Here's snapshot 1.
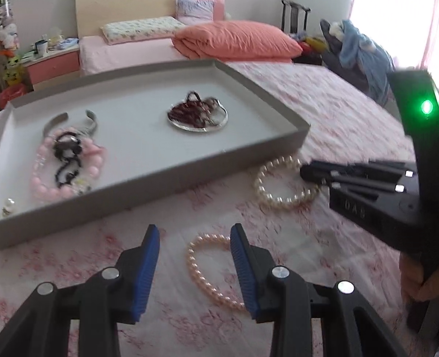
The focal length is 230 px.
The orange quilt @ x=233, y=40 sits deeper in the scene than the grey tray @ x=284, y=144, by eight hundred thirty-five millimetres.
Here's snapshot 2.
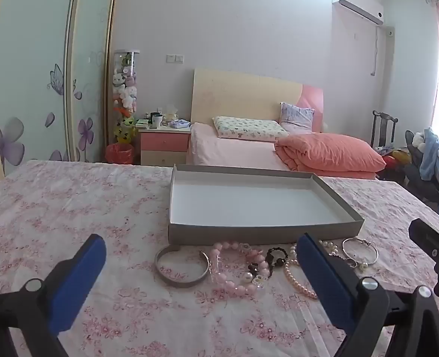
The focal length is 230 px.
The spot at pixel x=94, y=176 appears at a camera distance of four hundred forty-eight millimetres.
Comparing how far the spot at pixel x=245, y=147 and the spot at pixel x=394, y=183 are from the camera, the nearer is the spot at pixel x=394, y=183.
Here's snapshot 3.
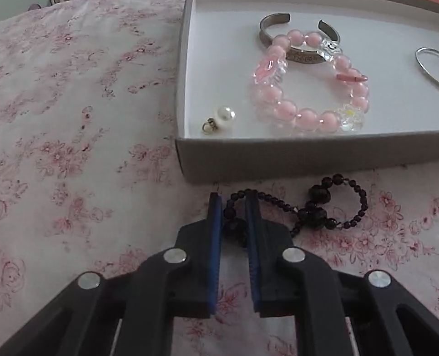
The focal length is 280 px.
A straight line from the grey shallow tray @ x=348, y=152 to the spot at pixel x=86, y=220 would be one hundred thirty-three millimetres long.
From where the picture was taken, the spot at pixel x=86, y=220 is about one hundred thirty-one millimetres away.
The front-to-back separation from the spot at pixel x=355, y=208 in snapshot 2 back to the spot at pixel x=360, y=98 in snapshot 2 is two thousand one hundred eleven millimetres.
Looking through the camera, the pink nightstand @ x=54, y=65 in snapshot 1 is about one thousand two hundred forty millimetres away.
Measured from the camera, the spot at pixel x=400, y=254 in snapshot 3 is one hundred seventeen millimetres away.
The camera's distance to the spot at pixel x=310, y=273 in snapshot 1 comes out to one hundred fifty-four millimetres.
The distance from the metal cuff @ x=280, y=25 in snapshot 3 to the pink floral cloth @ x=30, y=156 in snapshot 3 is two hundred twenty-six millimetres.
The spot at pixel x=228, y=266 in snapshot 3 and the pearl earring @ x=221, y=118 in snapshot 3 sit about eighty-two millimetres from each other.
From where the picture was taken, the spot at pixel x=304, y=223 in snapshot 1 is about one hundred eighty-five millimetres away.
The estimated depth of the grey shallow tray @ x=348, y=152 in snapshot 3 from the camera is one hundred twenty-one millimetres.
